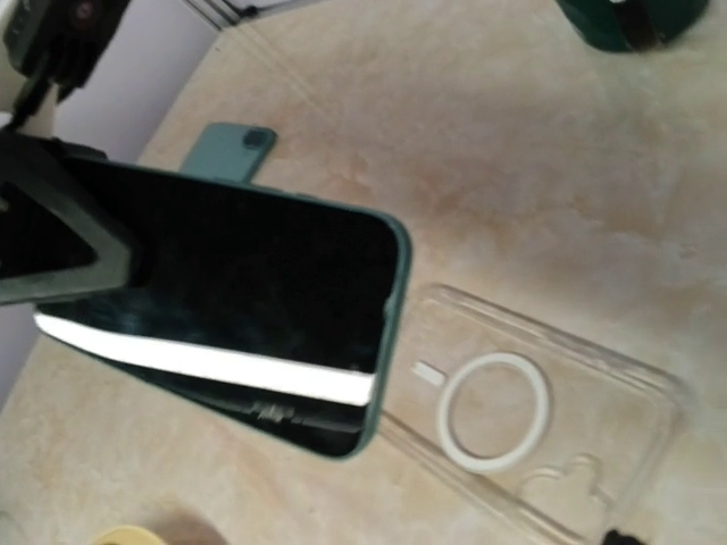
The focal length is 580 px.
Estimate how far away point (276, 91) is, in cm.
55.3
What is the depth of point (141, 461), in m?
0.41
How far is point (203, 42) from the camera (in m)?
0.81
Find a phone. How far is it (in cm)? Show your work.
Pixel: (258, 309)
Edges: (197, 401), (243, 186)
Size in pixels = √((243 − 197)² + (401 − 186)²) = 220 px
Real size ≈ 6.7 cm
Depth = focal length × real size ÷ size in pixels = 580 × 6.7 ÷ 220 = 17.7 cm
